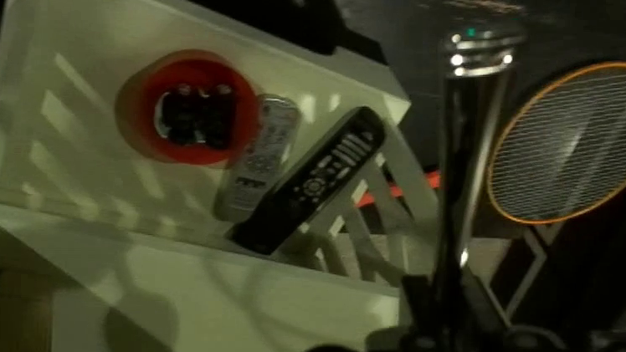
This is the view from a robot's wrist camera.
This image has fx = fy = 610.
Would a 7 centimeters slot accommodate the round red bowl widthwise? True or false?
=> False
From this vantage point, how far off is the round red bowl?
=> It's about 61.6 centimeters away.
